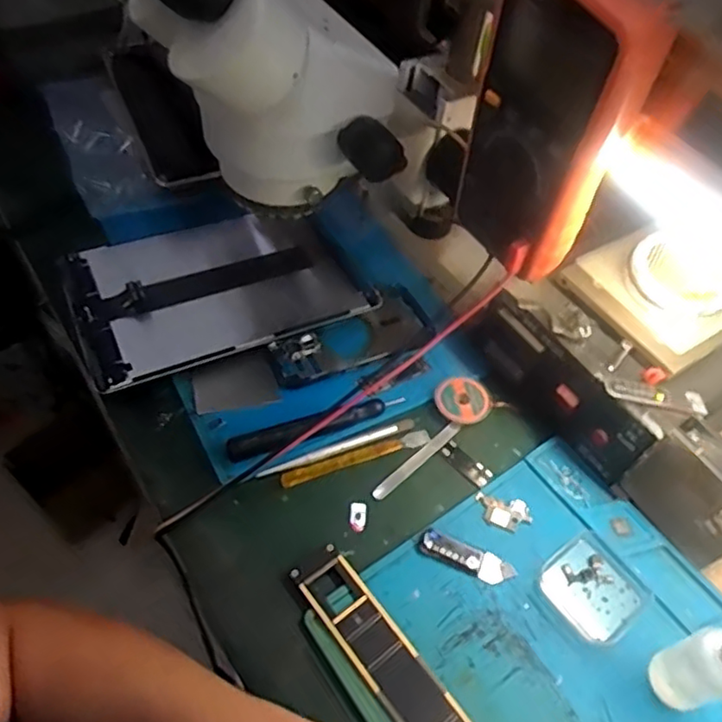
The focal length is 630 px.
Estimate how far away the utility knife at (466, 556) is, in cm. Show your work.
Edges: (420, 536), (511, 578)
True size across the view ~ 7.0 cm
Size in pixels = sqrt((511 - 420)**2 + (578 - 536)**2) = 100 px
Distance from the camera = focal length * true size / size in pixels = 630 * 7.0 / 100 = 44.1 cm
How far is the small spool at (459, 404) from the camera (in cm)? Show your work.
Edges: (433, 400), (492, 400)
True size across the view ~ 4.8 cm
Size in pixels = 492 - 433 = 59 px
Distance from the camera = focal length * true size / size in pixels = 630 * 4.8 / 59 = 51.3 cm
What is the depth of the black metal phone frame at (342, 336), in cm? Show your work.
Edges: (276, 380), (421, 307)
True size across the view ~ 14.0 cm
Size in pixels = sqrt((421 - 276)**2 + (380 - 307)**2) = 162 px
Distance from the camera = focal length * true size / size in pixels = 630 * 14.0 / 162 = 54.4 cm
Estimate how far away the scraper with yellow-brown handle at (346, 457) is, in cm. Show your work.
Edges: (279, 482), (428, 435)
True size across the view ~ 11.9 cm
Size in pixels = sqrt((428 - 279)**2 + (482 - 435)**2) = 156 px
Distance from the camera = focal length * true size / size in pixels = 630 * 11.9 / 156 = 48.1 cm
